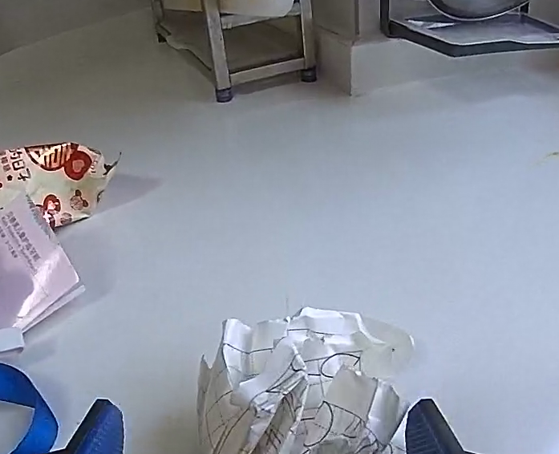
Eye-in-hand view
Measured from the camera, is point (121, 242) farther than point (496, 271)? (yes/no) yes
Do you have the crumpled paper ball in sight? (yes/no) yes
Measure the straight-line distance from point (329, 378) to point (313, 301). Report lengths in cm. approximately 7.9 centimeters
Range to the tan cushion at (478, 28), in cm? no tan cushion visible
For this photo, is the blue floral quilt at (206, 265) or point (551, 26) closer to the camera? can't see any blue floral quilt
